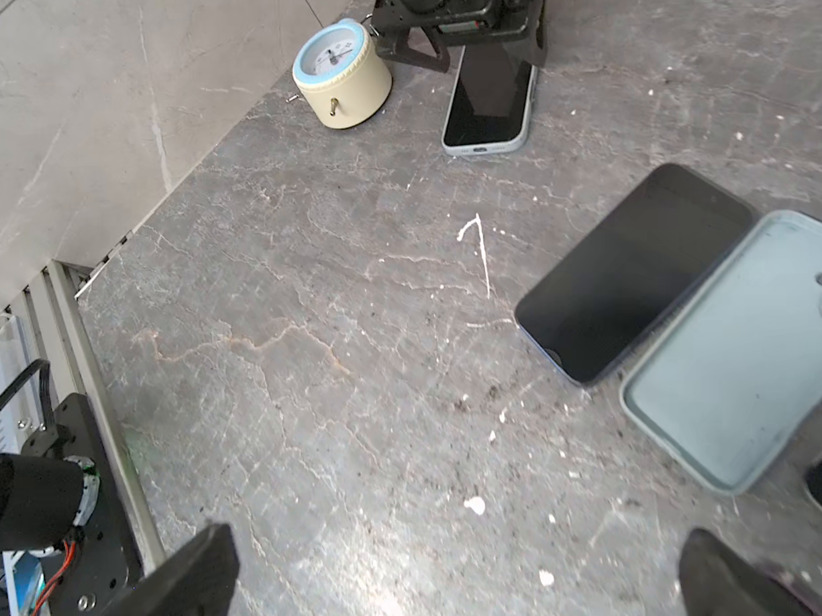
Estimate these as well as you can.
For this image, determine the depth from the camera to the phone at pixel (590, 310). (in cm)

28.7 cm from the camera.

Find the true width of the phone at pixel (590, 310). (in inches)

Just about 2.8 in.

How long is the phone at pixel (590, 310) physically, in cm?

Maybe 14.8 cm.

